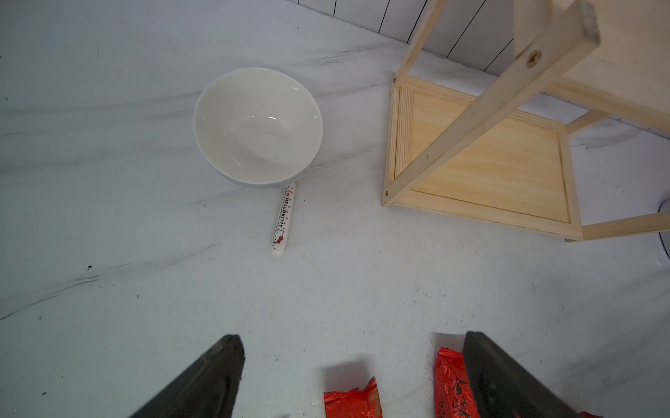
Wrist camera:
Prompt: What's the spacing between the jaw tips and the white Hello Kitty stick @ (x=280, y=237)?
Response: The white Hello Kitty stick @ (x=280, y=237) is 17.9 cm away.

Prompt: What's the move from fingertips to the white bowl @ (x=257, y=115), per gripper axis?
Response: About 10.3 cm to the left, 5.7 cm up and 22.5 cm forward.

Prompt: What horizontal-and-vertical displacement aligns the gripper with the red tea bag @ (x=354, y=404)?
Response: About 0.7 cm to the right and 16.9 cm down.

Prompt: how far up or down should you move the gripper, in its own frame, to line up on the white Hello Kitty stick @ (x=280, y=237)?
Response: The gripper's vertical error to the white Hello Kitty stick @ (x=280, y=237), expressed in its own frame, is 5.3 cm down.

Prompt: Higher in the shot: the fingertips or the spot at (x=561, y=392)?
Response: In the shot, the fingertips appear higher than the spot at (x=561, y=392).

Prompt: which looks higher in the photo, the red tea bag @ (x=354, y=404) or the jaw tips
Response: The jaw tips are higher in the photo.

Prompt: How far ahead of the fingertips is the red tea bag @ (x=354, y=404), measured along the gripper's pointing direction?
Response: 6.0 cm ahead.

